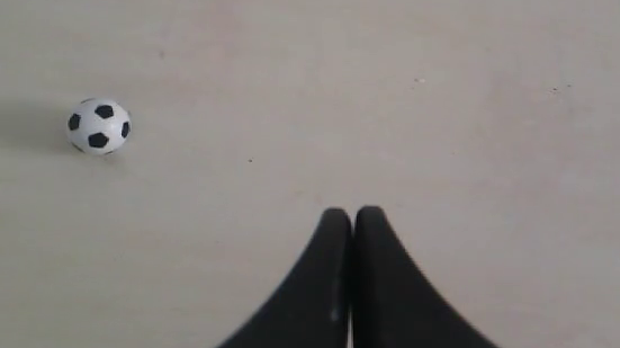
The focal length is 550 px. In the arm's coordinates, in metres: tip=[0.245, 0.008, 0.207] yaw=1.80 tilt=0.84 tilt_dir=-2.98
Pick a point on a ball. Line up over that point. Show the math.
Ball: at (99, 127)
Spot straight below the gripper: (318, 338)
Offset right in the image ~ -0.134 m
Offset up in the image ~ 0.110 m
Image right, in the arm's axes = (cos(yaw), sin(yaw)) = (cos(1.80), sin(1.80)) = (-0.227, 0.974)
Image up, in the arm's axes = (-sin(yaw), cos(yaw)) = (-0.974, -0.227)
Move = offset right * image right + offset up * image up = -0.134 * (-0.227, 0.974) + 0.110 * (-0.974, -0.227) = (-0.077, -0.155) m
Target = tip + move = (0.245, 0.008) + (-0.077, -0.155) = (0.168, -0.147) m
Length of the move = sqrt((-0.077)**2 + (-0.155)**2) = 0.173 m
Already lined up (within 0.02 m)? 0.173 >= 0.02, so no
